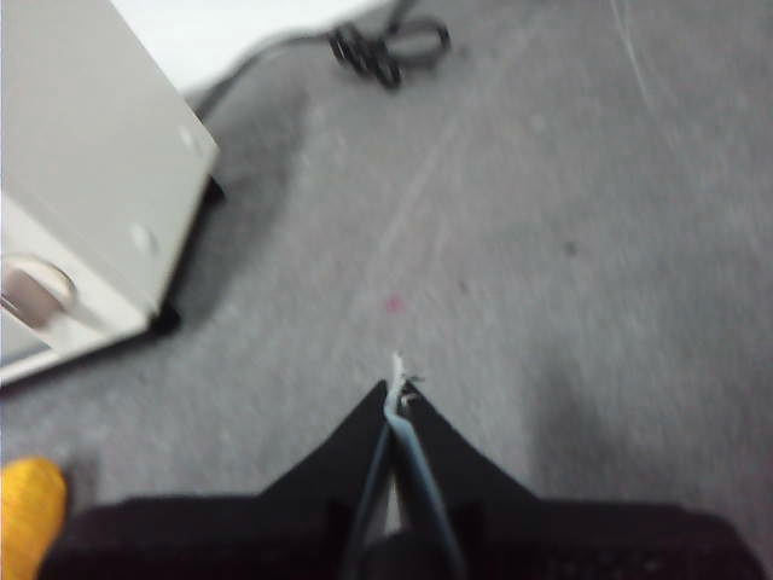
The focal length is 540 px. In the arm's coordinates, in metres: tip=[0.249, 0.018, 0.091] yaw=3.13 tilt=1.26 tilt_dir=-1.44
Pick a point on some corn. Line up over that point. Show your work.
Corn: pixel (28, 508)
Spot straight below the gripper: (485, 535)
Gap right in the image ≈ -0.202 m
Gap up in the image ≈ 0.036 m
Image right, in the arm's axes = (cos(yaw), sin(yaw)) = (cos(3.13), sin(3.13)) = (-1.000, 0.012)
Image up, in the arm's axes = (-sin(yaw), cos(yaw)) = (-0.012, -1.000)
Move = gap right × image right + gap up × image up = -0.202 × (-1.000, 0.012) + 0.036 × (-0.012, -1.000) = (0.202, -0.038) m
New position = tip + move = (0.249, 0.018) + (0.202, -0.038) = (0.451, -0.020) m
Length of the move = √(0.202² + (-0.038)²) = 0.206 m
Lined up to begin with (within 0.02 m)? 0.206 ≥ 0.02, so no
